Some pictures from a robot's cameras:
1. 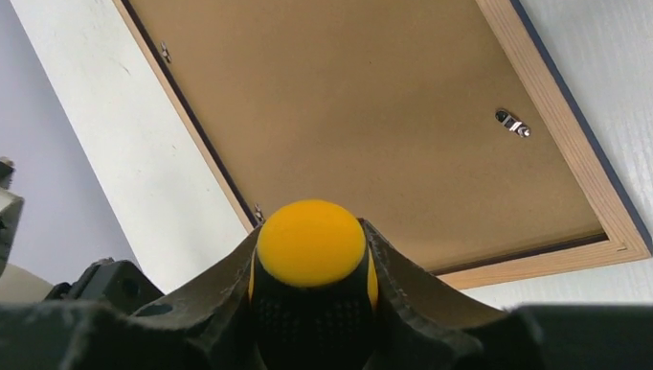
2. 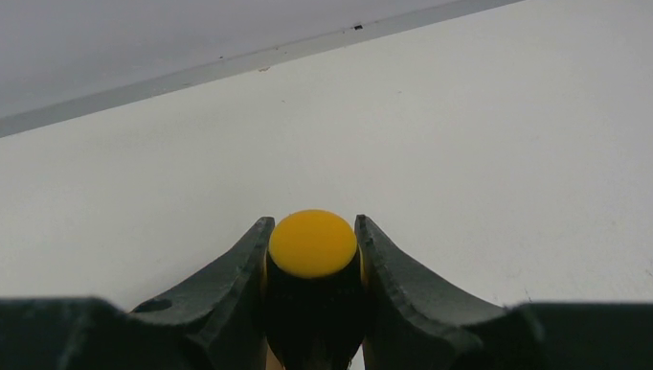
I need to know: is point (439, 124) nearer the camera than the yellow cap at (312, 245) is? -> no
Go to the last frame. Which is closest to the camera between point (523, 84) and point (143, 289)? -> point (143, 289)
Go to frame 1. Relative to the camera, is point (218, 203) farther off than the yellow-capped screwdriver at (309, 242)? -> yes
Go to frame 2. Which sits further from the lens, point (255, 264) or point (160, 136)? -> point (160, 136)
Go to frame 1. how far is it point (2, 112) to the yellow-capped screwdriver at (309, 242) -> 772 mm
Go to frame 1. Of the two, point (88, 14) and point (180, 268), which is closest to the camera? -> point (88, 14)
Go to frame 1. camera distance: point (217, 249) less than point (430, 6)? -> no
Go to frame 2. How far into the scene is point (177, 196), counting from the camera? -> 306 mm
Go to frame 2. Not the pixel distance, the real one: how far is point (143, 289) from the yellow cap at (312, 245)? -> 218 mm
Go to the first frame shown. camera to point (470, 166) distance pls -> 283 mm
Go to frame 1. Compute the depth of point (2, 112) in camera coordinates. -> 647 mm
